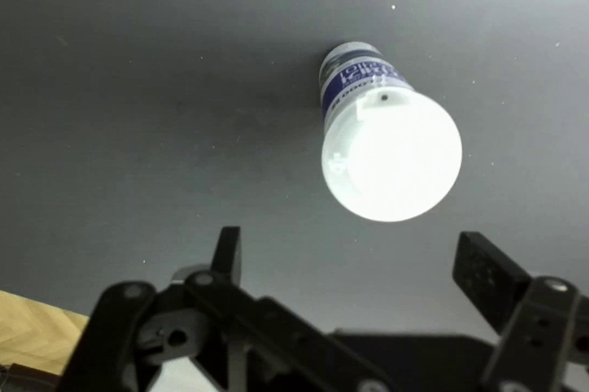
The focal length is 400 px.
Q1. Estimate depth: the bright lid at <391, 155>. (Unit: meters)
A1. 0.174 m

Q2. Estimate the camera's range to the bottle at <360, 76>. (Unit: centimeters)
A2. 23.9 cm

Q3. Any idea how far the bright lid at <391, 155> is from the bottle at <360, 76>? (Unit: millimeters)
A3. 84 mm

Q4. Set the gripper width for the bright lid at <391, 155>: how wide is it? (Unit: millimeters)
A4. 60 mm

